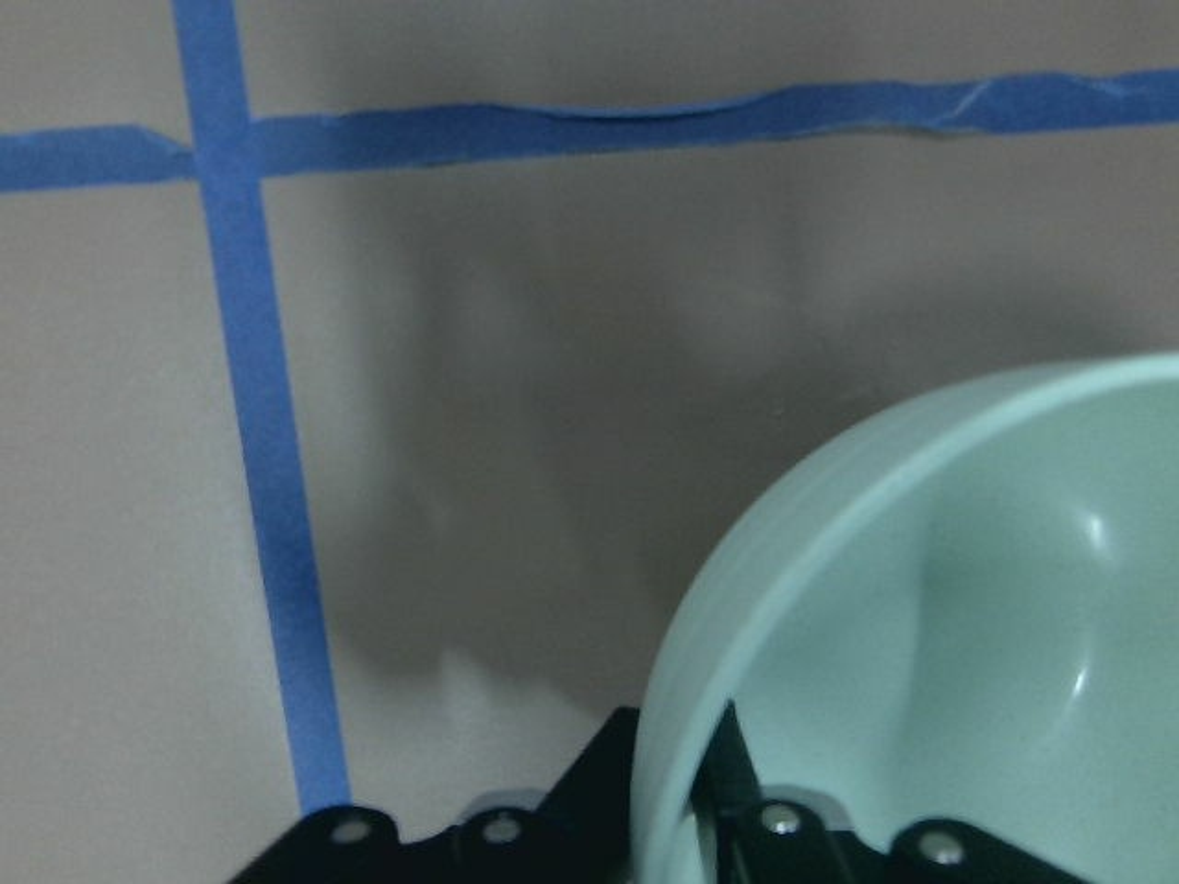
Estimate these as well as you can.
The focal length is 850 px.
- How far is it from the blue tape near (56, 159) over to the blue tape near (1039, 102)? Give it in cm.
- From the blue tape near (56, 159) to the blue tape near (1039, 102) it is 17.8 centimetres.
